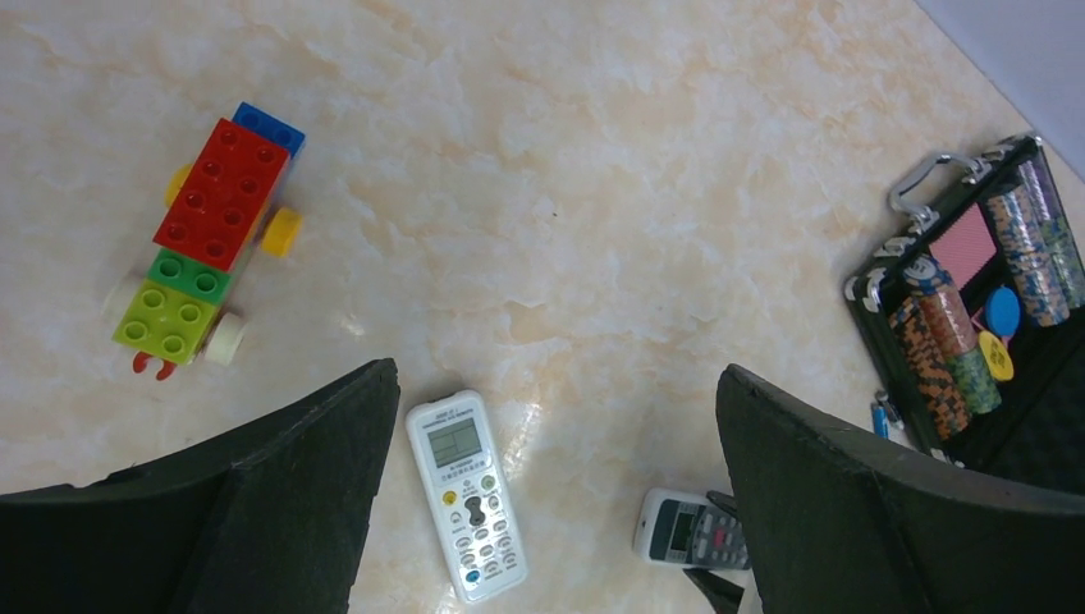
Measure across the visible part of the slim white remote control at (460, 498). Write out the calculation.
True size: about 4.7 cm
Endpoints: (431, 508), (505, 485)
Apparent size = sqrt((505 - 431)^2 + (508 - 485)^2) = 77 px
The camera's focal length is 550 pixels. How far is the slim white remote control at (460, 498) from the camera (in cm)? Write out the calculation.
Distance = focal length * true size / apparent size = 550 * 4.7 / 77 = 33.6 cm
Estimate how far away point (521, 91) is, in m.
0.38
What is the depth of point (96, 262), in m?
0.28
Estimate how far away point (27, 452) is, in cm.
27.2
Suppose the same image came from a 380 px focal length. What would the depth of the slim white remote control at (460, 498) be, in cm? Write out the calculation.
Distance = focal length * true size / apparent size = 380 * 4.7 / 77 = 23.2 cm
